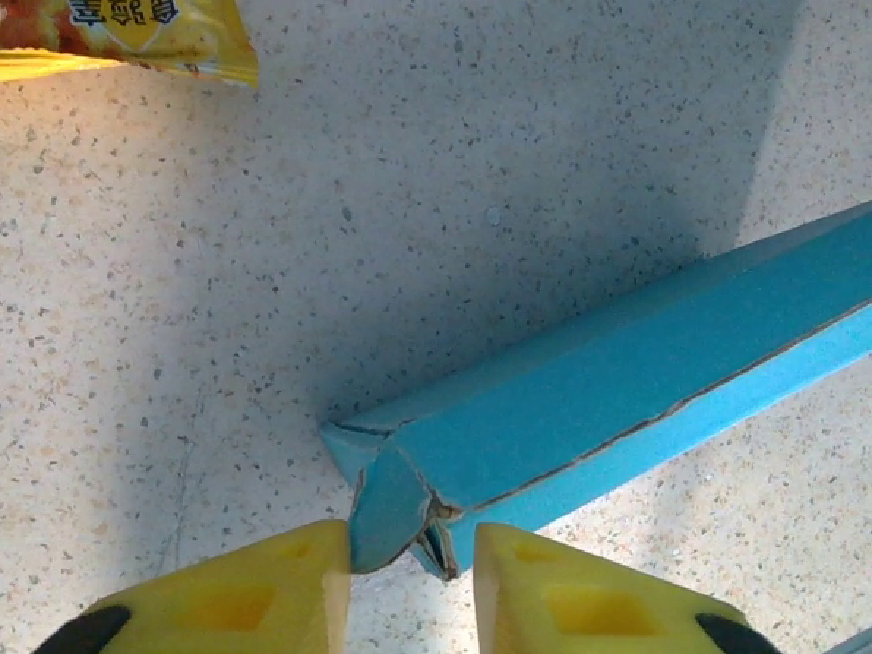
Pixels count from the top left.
Which edge of the image, left or right, is the gripper closer to than the yellow packet at (97,31) is?
=> right
Could a small leftward step, from the camera's view, help line the gripper up with the yellow packet at (97,31)?
=> yes
